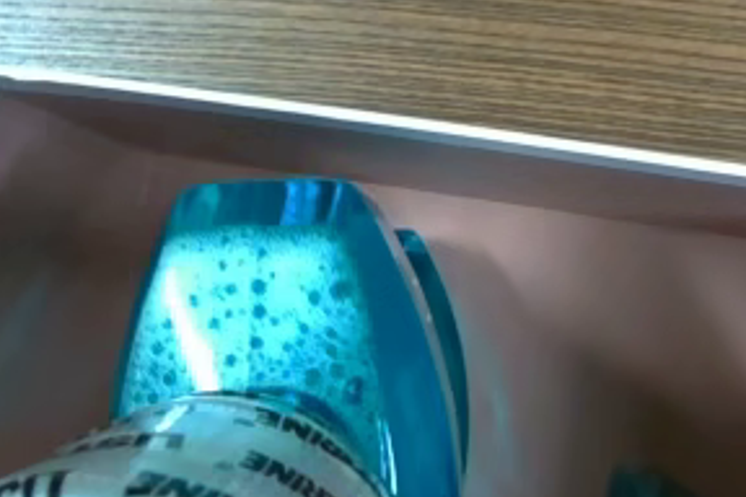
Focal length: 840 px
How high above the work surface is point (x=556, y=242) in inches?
approximately 0.0 inches
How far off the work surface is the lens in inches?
approximately 8.7 inches
